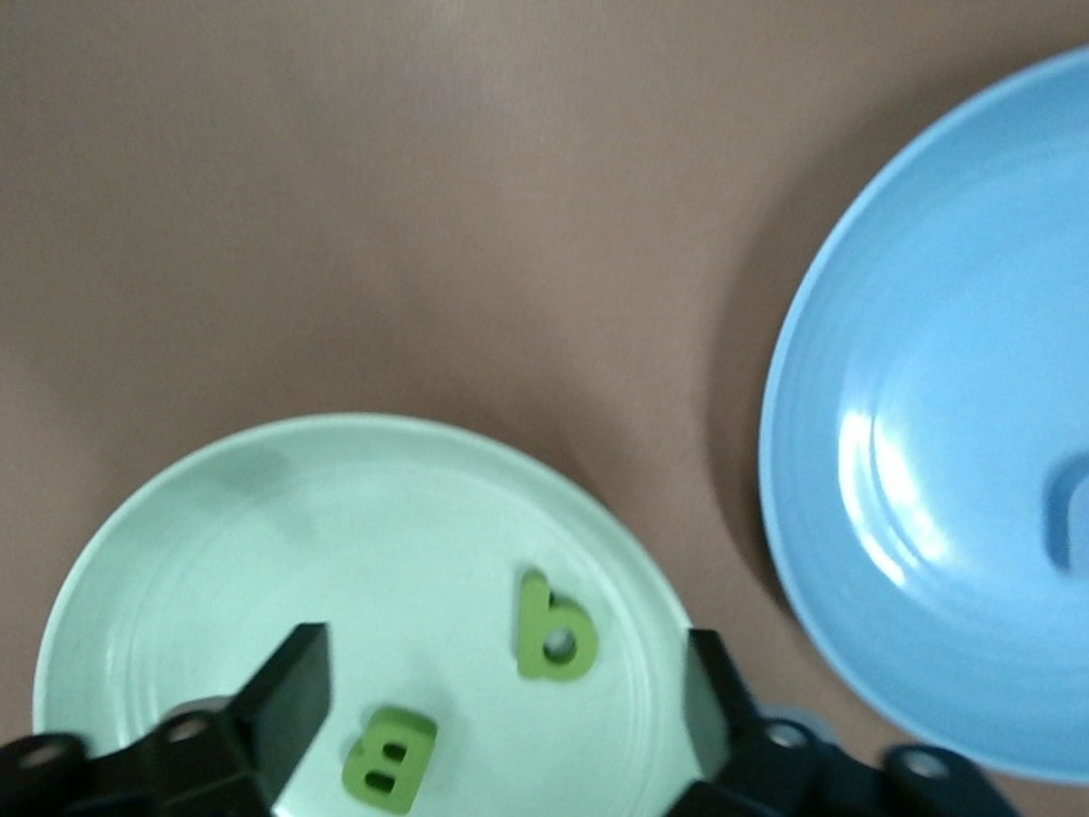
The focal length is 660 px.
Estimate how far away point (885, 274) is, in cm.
17.9
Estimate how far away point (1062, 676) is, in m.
0.19
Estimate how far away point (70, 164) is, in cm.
19.1
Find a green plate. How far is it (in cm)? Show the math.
Pixel: (392, 528)
Opposite edges: (51, 616), (684, 616)
Span in pixels = 684 - 51 = 633 px
Real span: about 17.7 cm
Distance from the camera = focal length * real span / span in pixels = 660 * 17.7 / 633 = 18.5 cm
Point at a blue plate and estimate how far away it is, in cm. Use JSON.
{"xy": [924, 426], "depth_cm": 18.8}
